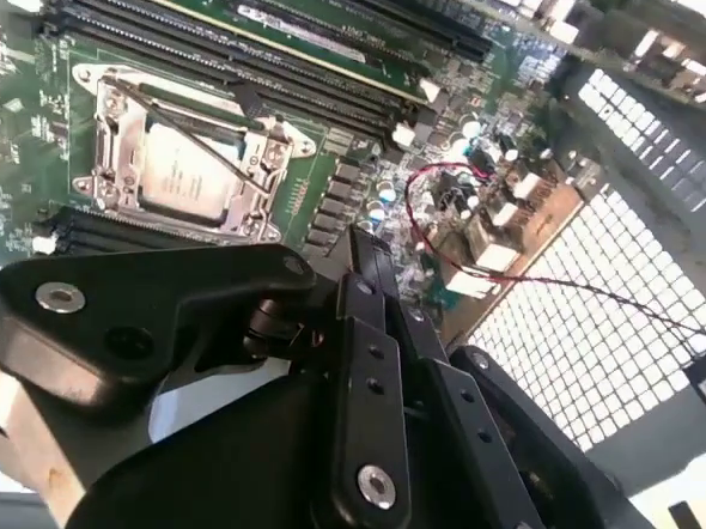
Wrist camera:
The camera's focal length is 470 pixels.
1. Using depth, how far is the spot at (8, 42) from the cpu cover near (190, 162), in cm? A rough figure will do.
approx. 8 cm
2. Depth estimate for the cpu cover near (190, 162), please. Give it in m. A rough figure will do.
approx. 0.21 m
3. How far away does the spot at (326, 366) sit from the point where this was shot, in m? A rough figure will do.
approx. 0.09 m
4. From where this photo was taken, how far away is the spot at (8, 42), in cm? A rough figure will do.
approx. 18 cm
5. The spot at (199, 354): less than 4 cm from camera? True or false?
false
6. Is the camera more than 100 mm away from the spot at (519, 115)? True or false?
true
